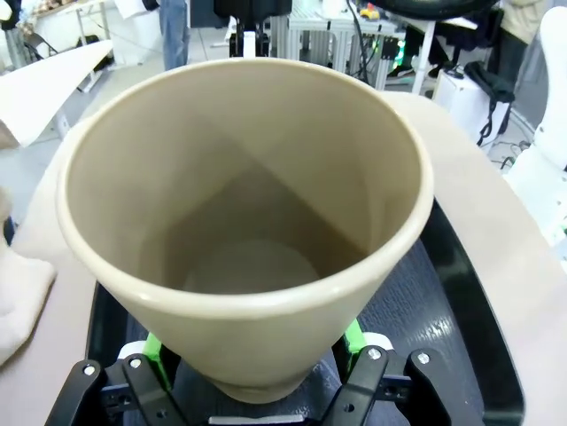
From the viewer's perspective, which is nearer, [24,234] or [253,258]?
[253,258]

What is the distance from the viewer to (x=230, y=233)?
15.7 centimetres

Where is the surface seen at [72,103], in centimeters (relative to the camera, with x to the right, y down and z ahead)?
(-179.5, -102.2, 229.5)

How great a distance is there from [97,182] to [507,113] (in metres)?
2.334

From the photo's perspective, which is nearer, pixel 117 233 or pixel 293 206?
pixel 117 233

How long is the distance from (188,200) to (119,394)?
82 millimetres

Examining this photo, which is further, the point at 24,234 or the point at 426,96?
the point at 426,96

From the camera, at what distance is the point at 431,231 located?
0.268 metres

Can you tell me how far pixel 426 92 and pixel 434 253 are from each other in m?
2.656

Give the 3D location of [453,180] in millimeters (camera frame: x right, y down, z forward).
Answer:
(209, -47, 341)

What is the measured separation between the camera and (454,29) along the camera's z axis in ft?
5.680

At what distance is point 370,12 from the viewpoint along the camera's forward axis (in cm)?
149.0

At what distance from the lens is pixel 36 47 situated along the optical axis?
2.194m

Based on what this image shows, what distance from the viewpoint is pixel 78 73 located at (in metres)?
0.638

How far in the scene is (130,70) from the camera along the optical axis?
267.8 cm

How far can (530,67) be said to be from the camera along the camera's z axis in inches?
85.81

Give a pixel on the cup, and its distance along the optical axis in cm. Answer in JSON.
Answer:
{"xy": [248, 240], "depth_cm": 16.2}

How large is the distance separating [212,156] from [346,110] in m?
0.057
